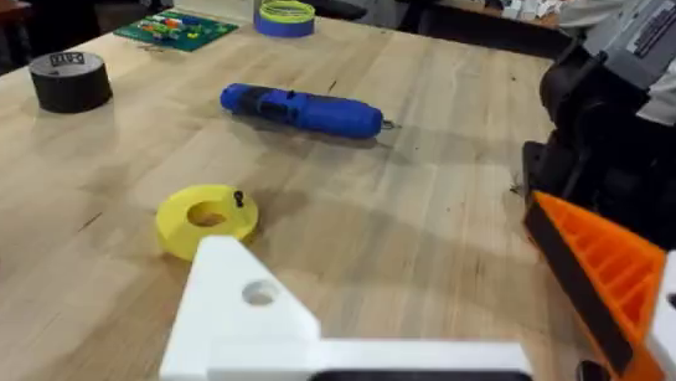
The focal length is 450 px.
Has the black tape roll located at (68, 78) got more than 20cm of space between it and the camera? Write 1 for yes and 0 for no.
1
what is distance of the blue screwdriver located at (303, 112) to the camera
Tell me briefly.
Maybe 54.9cm.
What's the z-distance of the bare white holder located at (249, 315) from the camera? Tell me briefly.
I'd say 12.5cm.
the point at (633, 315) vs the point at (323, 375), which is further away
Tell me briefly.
The farther one is the point at (633, 315).
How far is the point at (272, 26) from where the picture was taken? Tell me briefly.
About 84.6cm.
